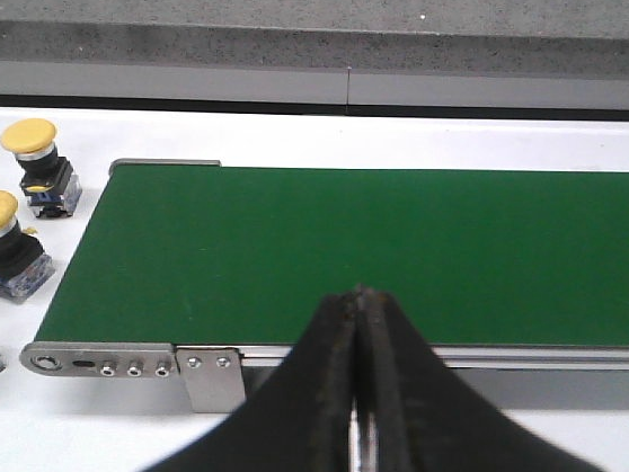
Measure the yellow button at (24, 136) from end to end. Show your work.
Actual span ≈ 3.8 cm
Endpoints: (1, 136), (54, 136)
Span in pixels = 54 - 1 = 53 px
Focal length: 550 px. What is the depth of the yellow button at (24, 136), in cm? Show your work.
Depth = focal length * actual span / span in pixels = 550 * 3.8 / 53 = 39.4 cm
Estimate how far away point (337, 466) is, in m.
0.07
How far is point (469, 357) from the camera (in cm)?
30.8
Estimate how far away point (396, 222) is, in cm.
37.1
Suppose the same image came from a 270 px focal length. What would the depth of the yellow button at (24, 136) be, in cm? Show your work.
Depth = focal length * actual span / span in pixels = 270 * 3.8 / 53 = 19.4 cm
